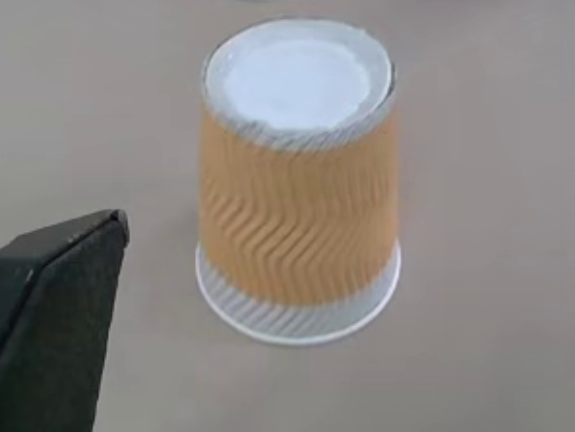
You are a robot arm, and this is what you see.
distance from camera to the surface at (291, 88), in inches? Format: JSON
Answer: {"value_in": 7.9}
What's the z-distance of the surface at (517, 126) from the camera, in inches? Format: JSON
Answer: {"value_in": 12.1}
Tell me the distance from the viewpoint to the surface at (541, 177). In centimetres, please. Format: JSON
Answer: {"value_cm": 28.8}
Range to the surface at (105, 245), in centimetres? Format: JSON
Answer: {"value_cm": 9.5}
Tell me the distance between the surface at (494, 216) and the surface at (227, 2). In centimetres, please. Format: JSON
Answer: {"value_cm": 17.0}
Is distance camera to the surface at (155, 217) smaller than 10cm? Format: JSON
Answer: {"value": false}
